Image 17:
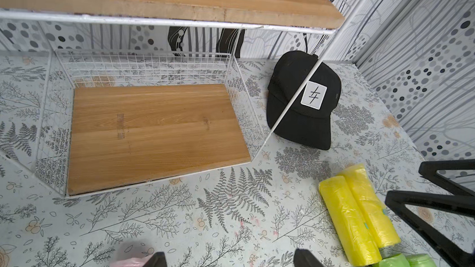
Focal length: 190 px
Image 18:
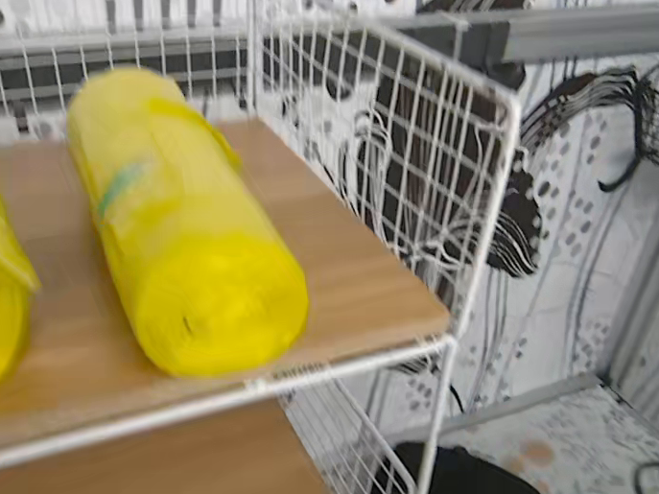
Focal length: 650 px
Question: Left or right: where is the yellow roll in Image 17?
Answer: right

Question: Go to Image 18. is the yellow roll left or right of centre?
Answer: left

